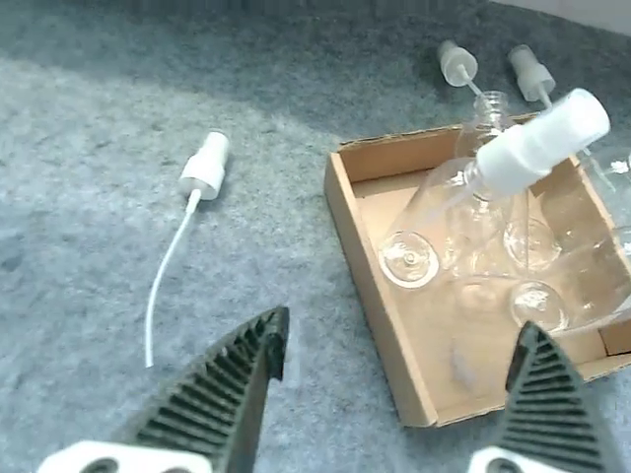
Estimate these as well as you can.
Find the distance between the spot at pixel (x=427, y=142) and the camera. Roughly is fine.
Close to 276 millimeters.

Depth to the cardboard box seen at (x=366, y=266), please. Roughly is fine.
Somewhere near 237 millimeters.

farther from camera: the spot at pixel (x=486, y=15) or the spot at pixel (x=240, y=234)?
Looks like the spot at pixel (x=486, y=15).

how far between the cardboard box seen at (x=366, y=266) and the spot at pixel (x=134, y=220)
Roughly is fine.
It comes to 138 millimeters.

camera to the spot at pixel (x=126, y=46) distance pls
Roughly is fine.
309 millimeters.

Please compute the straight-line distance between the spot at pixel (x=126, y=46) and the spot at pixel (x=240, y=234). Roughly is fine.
My estimate is 161 millimeters.

